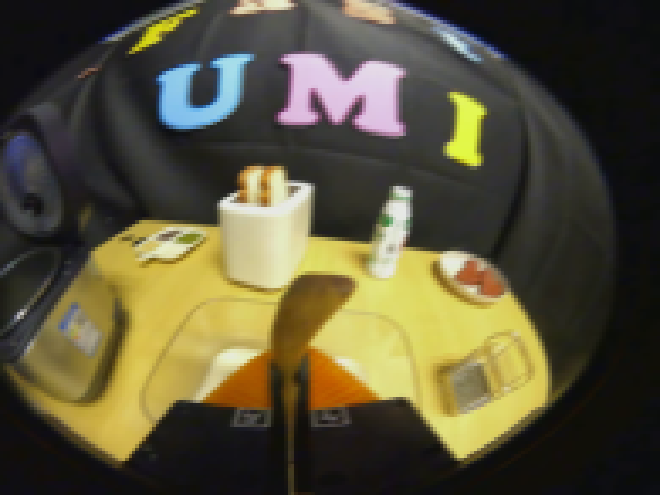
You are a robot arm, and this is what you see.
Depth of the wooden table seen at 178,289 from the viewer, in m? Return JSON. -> {"estimate_m": 0.32}
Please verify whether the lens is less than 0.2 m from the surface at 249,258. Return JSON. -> {"estimate": false}
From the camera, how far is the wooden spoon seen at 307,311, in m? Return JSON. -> {"estimate_m": 0.10}
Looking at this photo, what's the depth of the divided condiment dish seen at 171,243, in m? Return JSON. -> {"estimate_m": 0.43}
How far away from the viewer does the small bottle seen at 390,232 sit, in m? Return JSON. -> {"estimate_m": 0.40}
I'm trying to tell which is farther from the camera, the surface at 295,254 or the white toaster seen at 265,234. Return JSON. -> {"estimate": "surface at 295,254"}
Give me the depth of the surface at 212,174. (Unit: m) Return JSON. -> {"estimate_m": 0.57}
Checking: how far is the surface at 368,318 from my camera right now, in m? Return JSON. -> {"estimate_m": 0.34}
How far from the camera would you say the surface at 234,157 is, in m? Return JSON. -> {"estimate_m": 0.55}
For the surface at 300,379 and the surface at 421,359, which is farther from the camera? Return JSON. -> {"estimate": "surface at 421,359"}
